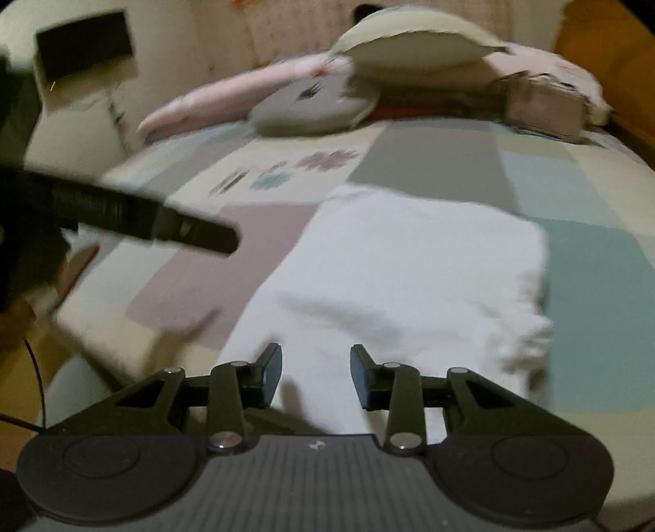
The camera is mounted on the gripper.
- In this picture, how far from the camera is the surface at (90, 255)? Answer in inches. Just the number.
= 17.2
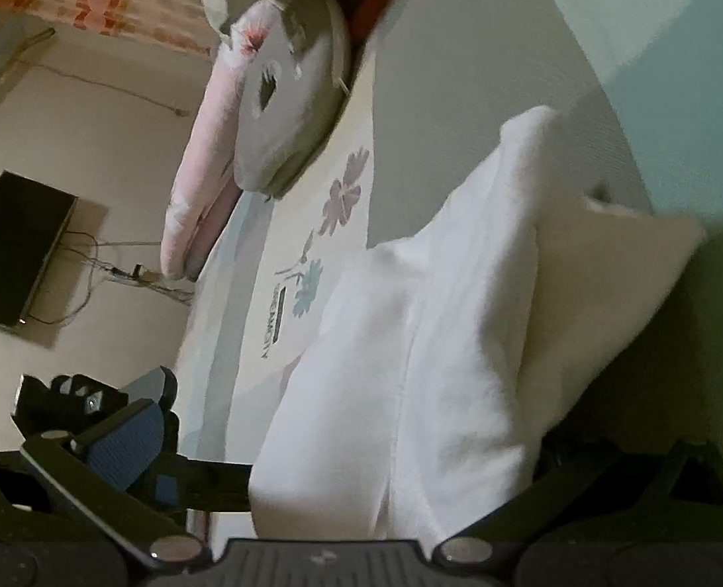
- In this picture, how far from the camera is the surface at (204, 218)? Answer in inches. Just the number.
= 52.7
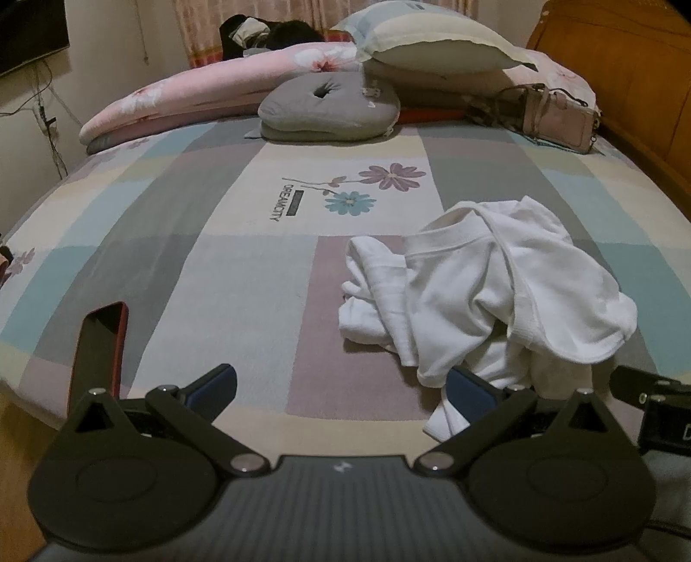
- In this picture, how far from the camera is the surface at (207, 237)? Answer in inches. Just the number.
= 16.6
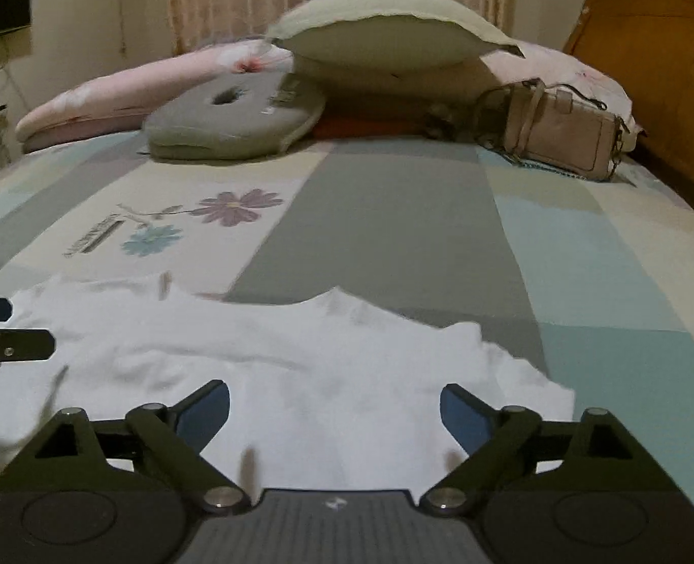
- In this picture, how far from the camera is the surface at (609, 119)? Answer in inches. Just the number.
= 19.7
